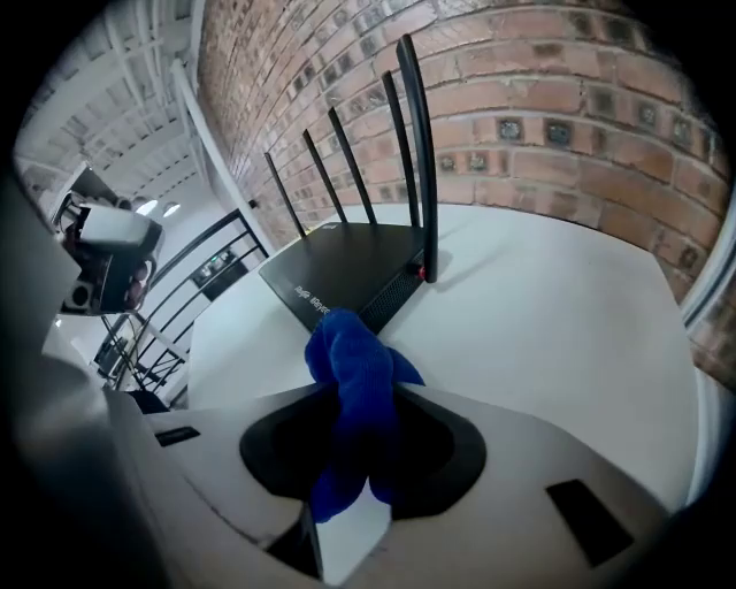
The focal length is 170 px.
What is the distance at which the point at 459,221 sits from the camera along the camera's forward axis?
0.288m

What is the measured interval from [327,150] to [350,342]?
643 millimetres

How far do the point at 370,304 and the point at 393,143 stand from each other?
16.49 inches

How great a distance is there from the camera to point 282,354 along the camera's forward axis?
192 millimetres

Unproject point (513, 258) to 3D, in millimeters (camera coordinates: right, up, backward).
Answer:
(190, 46, -184)

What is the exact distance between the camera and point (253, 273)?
1.428 ft

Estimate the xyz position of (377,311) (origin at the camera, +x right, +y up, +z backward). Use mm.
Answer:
(9, -16, -155)

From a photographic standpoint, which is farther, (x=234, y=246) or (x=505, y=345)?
(x=234, y=246)

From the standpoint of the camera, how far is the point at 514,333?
0.125m

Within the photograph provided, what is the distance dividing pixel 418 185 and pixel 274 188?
1000 millimetres

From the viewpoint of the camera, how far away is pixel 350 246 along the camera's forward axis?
0.230 m

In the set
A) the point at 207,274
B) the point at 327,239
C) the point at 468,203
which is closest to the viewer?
the point at 327,239

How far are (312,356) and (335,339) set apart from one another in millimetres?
31

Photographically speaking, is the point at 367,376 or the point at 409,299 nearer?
the point at 367,376

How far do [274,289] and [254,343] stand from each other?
0.290 ft

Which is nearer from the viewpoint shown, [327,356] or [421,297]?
[327,356]

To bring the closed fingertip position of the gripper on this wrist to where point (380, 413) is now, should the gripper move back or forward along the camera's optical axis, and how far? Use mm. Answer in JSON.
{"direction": "back", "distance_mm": 27}

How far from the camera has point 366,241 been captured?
0.227 metres

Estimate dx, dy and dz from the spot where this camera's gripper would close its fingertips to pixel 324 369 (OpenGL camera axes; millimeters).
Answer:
(-24, -3, -12)

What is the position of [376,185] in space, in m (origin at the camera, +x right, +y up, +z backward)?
(0.025, 0.318, -0.461)

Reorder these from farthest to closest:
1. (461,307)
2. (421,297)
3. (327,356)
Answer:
1. (421,297)
2. (461,307)
3. (327,356)

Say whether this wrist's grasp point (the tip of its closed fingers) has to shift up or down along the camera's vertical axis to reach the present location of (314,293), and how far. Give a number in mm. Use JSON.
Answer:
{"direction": "up", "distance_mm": 53}

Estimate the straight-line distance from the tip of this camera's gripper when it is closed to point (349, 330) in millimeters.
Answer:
30

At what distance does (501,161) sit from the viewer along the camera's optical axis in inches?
8.68

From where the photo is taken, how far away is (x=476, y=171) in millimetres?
267

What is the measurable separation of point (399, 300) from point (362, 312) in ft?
0.172

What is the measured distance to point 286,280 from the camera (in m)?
0.221
